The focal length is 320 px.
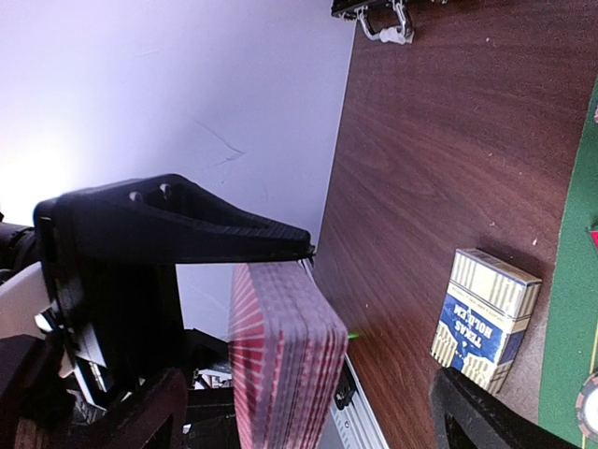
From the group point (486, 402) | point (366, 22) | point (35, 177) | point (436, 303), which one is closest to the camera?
point (486, 402)

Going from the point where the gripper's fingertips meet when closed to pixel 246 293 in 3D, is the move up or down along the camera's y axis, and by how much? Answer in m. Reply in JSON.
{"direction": "up", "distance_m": 0.033}

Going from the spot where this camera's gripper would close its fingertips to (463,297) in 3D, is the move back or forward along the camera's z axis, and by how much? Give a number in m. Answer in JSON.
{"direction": "forward", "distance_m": 0.106}

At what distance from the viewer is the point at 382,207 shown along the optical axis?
1.158 ft

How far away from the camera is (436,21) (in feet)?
0.787

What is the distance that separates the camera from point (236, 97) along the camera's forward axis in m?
0.475

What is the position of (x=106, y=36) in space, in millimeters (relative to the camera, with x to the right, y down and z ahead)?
(-309, -291, 373)

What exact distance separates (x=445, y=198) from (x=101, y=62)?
0.519 meters

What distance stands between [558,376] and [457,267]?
0.105 m

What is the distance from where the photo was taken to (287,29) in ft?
1.430

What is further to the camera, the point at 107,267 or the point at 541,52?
the point at 541,52

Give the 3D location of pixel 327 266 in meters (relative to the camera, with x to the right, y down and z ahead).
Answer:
(0.039, 0.073, 0.523)

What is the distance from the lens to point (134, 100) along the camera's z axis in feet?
1.429

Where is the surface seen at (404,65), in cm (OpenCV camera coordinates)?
(10.8, -16.8, 30.1)

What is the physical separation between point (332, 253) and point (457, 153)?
298 millimetres

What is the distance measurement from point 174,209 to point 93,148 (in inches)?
18.10

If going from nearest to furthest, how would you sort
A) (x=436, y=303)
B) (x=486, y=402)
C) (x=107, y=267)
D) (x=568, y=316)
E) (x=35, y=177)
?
(x=486, y=402) < (x=107, y=267) < (x=568, y=316) < (x=436, y=303) < (x=35, y=177)

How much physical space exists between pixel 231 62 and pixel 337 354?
1.600 ft

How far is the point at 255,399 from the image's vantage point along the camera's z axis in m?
0.068

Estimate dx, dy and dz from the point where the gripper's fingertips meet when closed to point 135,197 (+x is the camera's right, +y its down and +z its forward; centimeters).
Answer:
(-6.0, -6.3, 0.8)

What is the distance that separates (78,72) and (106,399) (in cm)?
50.2

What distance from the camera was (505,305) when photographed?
161 mm

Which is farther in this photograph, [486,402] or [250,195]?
[250,195]

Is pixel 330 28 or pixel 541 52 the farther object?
pixel 330 28

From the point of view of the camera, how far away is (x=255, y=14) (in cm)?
41.6

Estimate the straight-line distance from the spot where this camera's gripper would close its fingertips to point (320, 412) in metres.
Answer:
0.026

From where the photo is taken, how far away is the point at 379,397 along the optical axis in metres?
0.333
